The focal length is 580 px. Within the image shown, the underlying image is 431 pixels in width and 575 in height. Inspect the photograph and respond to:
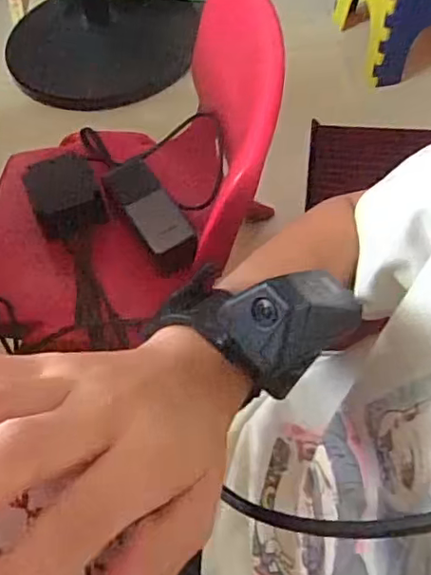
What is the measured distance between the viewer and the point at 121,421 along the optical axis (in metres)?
0.180

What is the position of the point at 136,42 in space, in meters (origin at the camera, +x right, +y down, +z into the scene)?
(-0.171, -0.528, 1.198)

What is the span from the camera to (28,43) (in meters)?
1.178

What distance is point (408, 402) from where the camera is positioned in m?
0.275

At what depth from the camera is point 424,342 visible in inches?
10.39

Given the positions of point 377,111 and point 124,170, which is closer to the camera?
point 124,170

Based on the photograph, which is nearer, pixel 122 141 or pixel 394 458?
pixel 394 458

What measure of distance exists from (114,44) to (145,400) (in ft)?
3.792

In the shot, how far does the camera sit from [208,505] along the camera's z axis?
0.657 ft

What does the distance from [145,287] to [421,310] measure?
1.565 ft

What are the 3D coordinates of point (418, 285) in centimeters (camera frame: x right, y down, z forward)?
(9.2, -0.1, 26.1)

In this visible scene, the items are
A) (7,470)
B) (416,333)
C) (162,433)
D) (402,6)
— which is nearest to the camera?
(7,470)

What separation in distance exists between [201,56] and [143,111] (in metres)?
0.533

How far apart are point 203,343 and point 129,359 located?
3.6 cm

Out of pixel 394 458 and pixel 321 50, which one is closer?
pixel 394 458

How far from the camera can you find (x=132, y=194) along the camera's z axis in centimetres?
64.8

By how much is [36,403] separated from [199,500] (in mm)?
65

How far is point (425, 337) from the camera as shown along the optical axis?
26.3 cm

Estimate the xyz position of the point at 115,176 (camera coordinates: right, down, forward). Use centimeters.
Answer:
(-11.5, -12.8, 65.3)

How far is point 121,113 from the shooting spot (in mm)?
1129

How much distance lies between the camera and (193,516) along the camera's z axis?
0.195m

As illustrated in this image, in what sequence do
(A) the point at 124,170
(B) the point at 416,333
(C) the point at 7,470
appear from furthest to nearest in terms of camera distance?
(A) the point at 124,170 > (B) the point at 416,333 > (C) the point at 7,470

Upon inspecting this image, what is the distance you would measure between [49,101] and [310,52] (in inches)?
22.38
